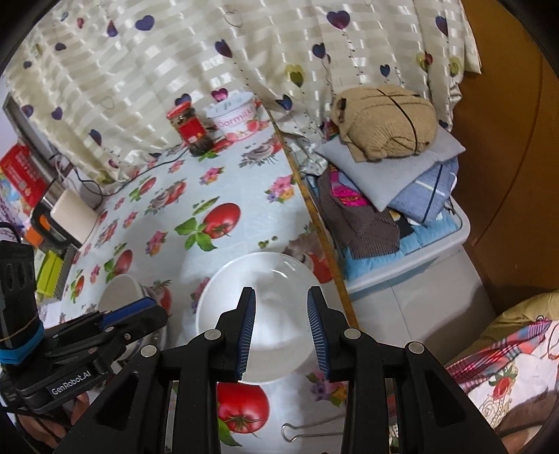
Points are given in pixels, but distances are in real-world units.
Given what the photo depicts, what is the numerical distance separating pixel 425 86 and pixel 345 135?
37.7 cm

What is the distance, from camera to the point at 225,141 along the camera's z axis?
18.74 inches

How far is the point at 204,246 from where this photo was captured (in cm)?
29.8

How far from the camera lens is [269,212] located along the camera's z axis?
0.29m

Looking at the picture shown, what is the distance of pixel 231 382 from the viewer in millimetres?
64

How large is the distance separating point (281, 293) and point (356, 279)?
1.291ft

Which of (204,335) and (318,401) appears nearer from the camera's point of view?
(204,335)

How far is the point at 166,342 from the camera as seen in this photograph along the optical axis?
0.23 metres

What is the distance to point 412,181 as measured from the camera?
44.3 cm

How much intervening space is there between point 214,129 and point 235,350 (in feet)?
1.99

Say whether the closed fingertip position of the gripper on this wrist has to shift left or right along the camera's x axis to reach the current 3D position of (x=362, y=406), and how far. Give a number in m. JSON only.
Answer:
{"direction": "right", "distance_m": 0.022}

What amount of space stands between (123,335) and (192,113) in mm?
456

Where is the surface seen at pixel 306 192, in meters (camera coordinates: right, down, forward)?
(0.037, -0.059, 0.280)

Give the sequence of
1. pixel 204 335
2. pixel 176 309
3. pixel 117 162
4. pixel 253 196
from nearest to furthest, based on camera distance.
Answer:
1. pixel 204 335
2. pixel 176 309
3. pixel 253 196
4. pixel 117 162

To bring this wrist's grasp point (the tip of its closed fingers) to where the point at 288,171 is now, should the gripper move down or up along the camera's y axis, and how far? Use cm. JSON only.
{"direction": "up", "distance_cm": 13.7}

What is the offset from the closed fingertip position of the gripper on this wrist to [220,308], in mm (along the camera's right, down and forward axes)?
(-54, 28, 54)

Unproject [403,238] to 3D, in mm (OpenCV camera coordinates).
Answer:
(336, 1, 511)

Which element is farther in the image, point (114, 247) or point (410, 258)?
point (410, 258)

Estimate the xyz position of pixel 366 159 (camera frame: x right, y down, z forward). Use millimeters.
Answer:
(218, -195, 478)

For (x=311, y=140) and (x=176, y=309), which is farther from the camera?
(x=311, y=140)

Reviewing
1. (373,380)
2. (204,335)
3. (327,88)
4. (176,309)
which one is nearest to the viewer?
(373,380)

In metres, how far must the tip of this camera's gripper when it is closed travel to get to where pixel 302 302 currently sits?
0.05

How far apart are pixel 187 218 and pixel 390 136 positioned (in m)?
0.45

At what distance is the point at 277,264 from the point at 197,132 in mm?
406

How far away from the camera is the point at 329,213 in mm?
587

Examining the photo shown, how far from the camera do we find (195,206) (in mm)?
361

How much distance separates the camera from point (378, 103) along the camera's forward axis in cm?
40.7
